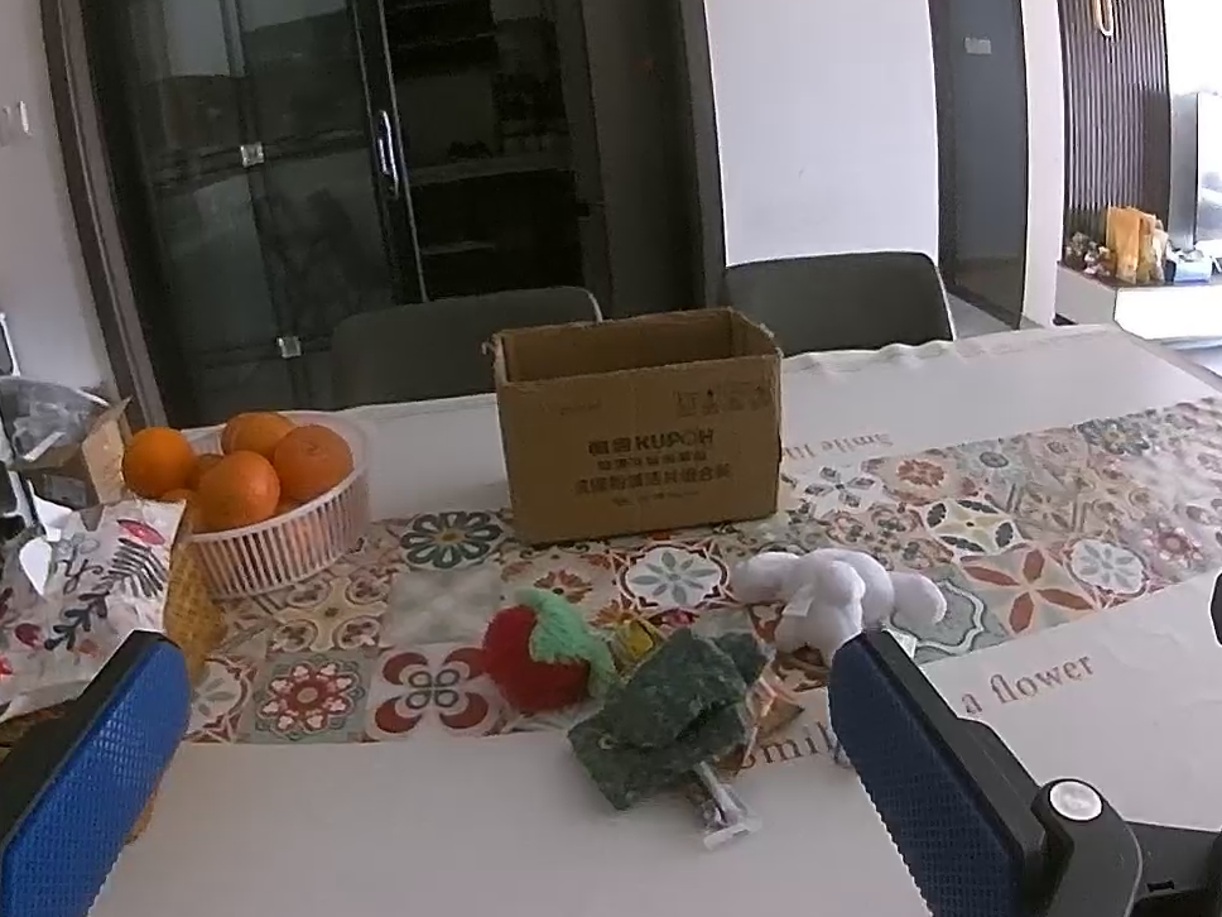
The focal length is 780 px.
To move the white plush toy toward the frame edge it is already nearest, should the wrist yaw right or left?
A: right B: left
B

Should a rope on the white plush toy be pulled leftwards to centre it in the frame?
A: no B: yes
B

